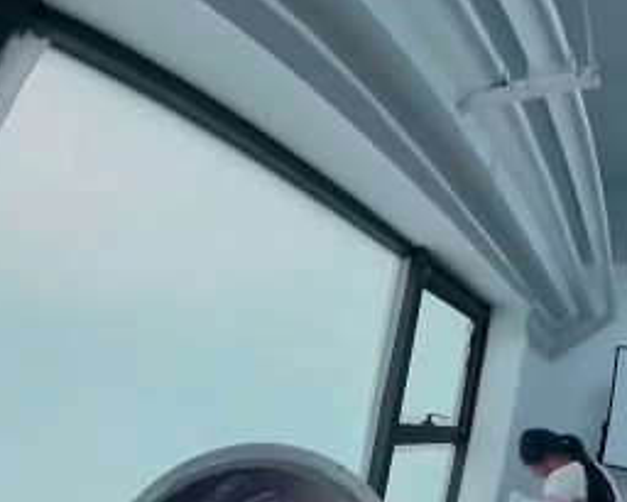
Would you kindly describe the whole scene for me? This is a tilted view of an indoor room, with a big dark-framed window on the left and pale pipes or ducts running along the ceiling. A person with dark hair and a white top is at the lower right, looking down. The rounded top of an object with a light rim and a dark purplish face shows at the bottom edge.
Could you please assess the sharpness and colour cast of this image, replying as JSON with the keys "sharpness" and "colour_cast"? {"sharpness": "soft and somewhat blurry", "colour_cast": "cool blue-green"}
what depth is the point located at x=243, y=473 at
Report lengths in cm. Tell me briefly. The depth at the point located at x=243, y=473 is 10.4cm.
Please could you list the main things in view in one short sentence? I can see dark-framed windows, overhead pipes, a person, part of a dark-edged panel on the wall, and a round-edged object with a light rim.
